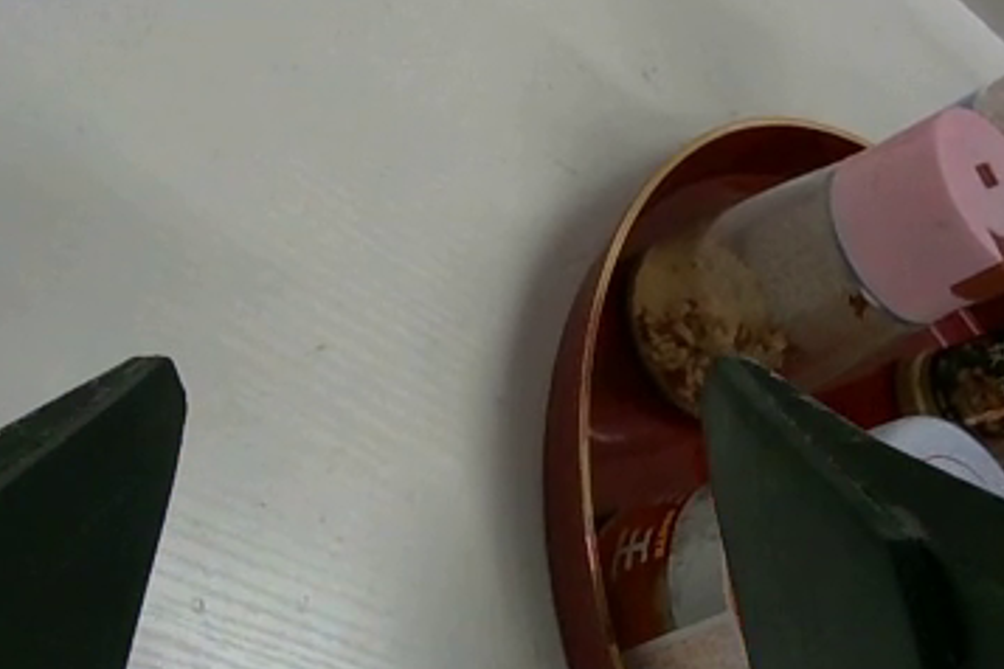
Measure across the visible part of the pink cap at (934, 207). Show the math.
Real size ≈ 4.5 cm
Endpoints: (899, 136), (980, 299)
Size in pixels = √((980 − 899)² + (299 − 136)²) = 182 px
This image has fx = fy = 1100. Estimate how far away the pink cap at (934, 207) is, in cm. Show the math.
Distance from the camera = focal length × real size ÷ size in pixels = 1100 × 4.5 ÷ 182 = 27.2 cm
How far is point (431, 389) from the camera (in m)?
0.289
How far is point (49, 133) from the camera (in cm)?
25.3
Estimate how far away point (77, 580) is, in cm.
11.3
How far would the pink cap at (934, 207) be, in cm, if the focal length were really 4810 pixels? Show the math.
Distance from the camera = focal length × real size ÷ size in pixels = 4810 × 4.5 ÷ 182 = 118.9 cm
